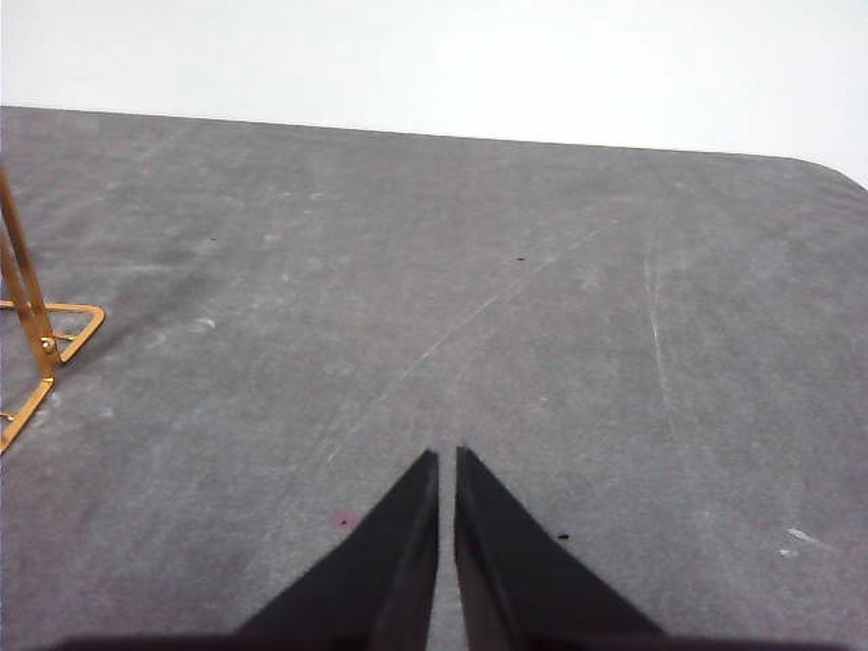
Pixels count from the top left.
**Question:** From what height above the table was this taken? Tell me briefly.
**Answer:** The camera is at 8.3 inches.

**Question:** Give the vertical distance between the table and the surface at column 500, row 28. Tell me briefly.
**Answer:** Its height is 4.4 inches.

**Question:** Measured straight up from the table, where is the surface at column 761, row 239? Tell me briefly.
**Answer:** Its height is 0.0 inches.

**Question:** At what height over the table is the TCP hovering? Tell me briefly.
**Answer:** I'd estimate 4.6 inches.

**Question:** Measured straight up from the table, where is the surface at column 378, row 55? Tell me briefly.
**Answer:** Its height is 3.1 inches.

